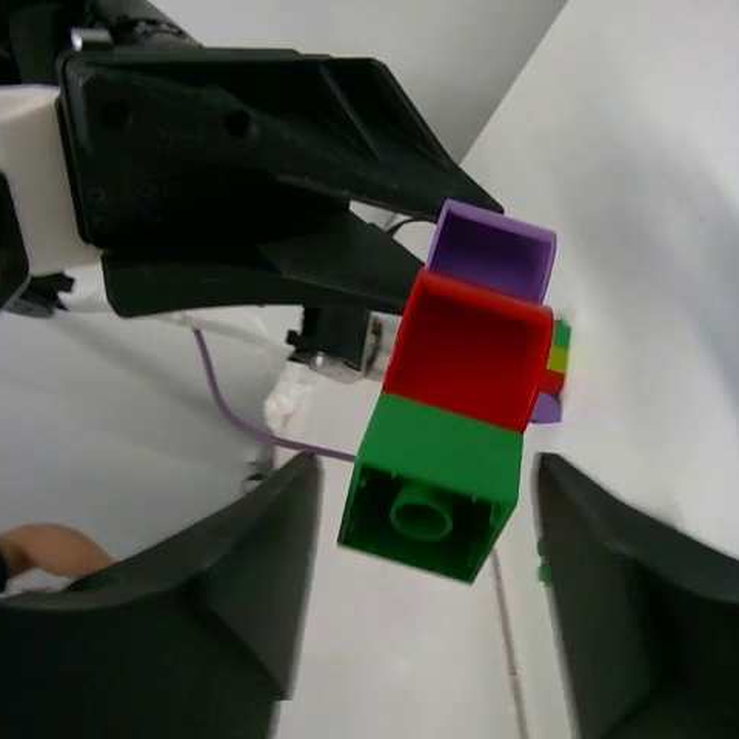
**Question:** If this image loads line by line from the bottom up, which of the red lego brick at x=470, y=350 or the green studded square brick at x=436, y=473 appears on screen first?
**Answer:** the green studded square brick

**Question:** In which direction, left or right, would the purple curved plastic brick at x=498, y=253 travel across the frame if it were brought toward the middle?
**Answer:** left

